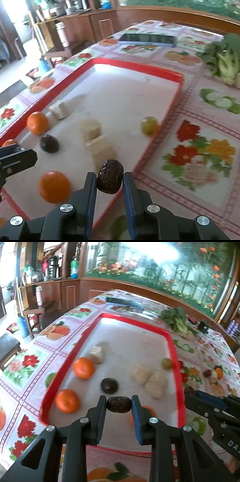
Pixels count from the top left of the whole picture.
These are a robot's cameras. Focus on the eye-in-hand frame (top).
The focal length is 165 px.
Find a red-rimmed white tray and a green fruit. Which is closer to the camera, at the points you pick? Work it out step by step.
Red-rimmed white tray: pixel (126, 103), depth ≈ 25.8 cm
Green fruit: pixel (149, 125), depth ≈ 20.0 cm
Depths: 20.0 < 25.8
Closer to the camera: green fruit
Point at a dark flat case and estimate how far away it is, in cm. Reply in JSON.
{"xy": [147, 40], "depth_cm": 40.2}
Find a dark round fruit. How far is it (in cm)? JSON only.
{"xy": [49, 143], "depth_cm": 21.0}
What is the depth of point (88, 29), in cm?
128.0
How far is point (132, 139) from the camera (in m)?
0.212
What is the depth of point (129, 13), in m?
1.096
